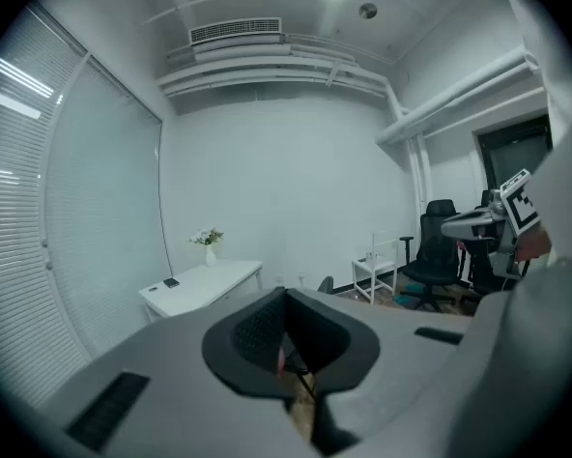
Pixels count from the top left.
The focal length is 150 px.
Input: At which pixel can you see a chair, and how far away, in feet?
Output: (326, 284), 2.4 feet
